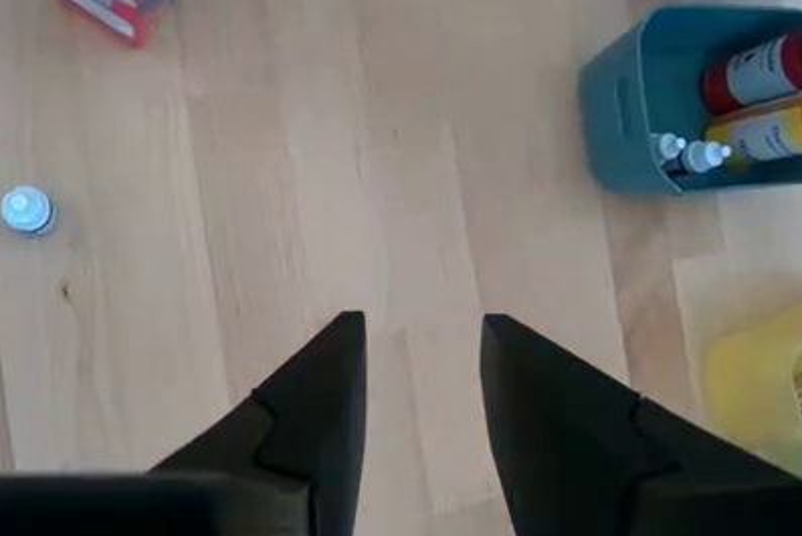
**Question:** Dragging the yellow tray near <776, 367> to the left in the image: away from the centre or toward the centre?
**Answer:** Toward the centre.

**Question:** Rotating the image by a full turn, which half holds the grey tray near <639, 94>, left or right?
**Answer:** Right.

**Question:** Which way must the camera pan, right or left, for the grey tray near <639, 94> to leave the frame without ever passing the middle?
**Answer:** Left.

